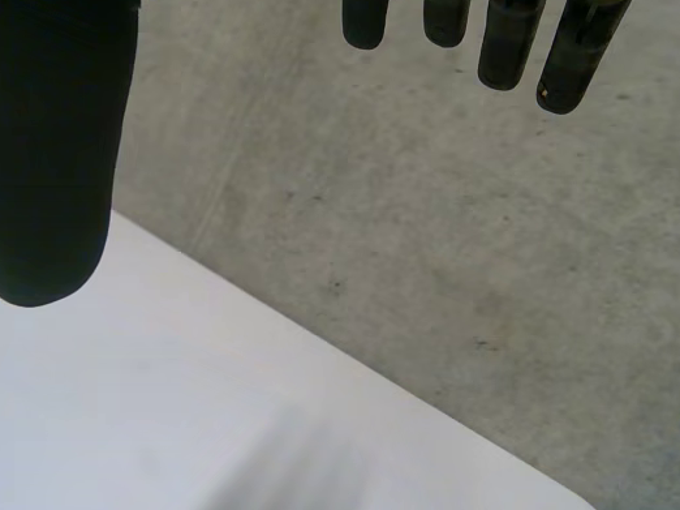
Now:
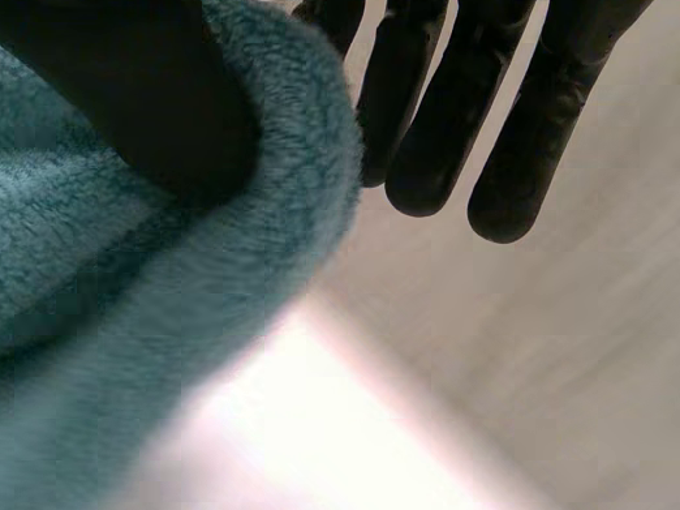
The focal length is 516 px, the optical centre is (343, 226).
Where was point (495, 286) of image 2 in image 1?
[223, 154]
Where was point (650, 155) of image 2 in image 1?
[325, 23]
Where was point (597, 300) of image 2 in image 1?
[301, 152]
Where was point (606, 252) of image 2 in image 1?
[302, 110]
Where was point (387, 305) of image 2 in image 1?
[135, 189]
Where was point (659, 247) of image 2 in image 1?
[339, 100]
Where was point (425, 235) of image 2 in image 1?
[157, 118]
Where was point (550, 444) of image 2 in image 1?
[282, 275]
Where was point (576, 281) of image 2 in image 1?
[284, 138]
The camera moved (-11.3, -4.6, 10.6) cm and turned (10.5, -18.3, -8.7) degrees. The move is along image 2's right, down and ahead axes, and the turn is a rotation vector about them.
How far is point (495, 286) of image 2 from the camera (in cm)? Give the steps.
Same point in image 1: (223, 154)
Lens distortion: small
Without the rotation = (223, 154) rotated by (-10.5, 18.3, 8.7) degrees = (395, 246)
Disparity in x = 395 - 495 = -100 px
Pixels from centre = 395 - 343 = 52 px
Depth = (focal length × move right - pixels from centre × move ahead) / disparity = (516 × (-11.3) - 52 × 10.6) / (-100) = (-5830.8 - 551.2) / (-100) = -6382 / (-100) = 63.8 cm
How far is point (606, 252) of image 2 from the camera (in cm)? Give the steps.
Same point in image 1: (302, 110)
Lens distortion: small
Without the rotation = (302, 110) rotated by (-10.5, 18.3, 8.7) degrees = (479, 213)
Disparity in x = 479 - 606 = -127 px
Pixels from centre = 479 - 343 = 136 px
Depth = (focal length × move right - pixels from centre × move ahead) / disparity = (516 × (-11.3) - 136 × 10.6) / (-127) = (-5830.8 - 1441.6) / (-127) = -7272.4 / (-127) = 57.3 cm
